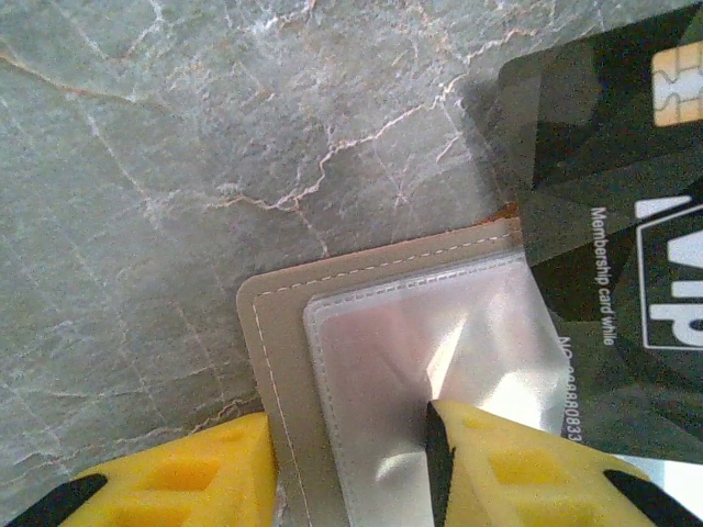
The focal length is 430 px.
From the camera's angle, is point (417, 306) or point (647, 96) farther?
point (417, 306)

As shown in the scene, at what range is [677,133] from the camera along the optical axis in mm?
68

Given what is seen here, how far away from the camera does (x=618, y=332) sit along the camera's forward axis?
0.277ft

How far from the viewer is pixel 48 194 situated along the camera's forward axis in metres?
0.08

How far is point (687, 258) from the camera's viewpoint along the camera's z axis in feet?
0.24

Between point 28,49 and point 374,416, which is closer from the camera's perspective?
point 28,49

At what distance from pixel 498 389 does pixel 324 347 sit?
40mm

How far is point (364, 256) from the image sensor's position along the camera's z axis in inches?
3.57

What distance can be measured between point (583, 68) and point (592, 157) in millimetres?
15

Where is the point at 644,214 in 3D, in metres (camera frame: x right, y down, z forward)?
(0.052, -0.009, 0.074)

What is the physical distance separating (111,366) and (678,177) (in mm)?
110

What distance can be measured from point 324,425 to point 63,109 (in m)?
0.08

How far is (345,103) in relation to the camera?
0.275ft

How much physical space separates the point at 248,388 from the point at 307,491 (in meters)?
0.03

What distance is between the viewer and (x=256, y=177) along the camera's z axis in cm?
8.5

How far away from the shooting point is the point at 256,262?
0.09 meters

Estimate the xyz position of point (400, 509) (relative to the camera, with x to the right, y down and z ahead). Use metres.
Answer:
(0.013, 0.058, 0.101)

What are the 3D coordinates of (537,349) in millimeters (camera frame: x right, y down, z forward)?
(42, 19, 95)

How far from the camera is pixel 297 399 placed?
9.3 centimetres
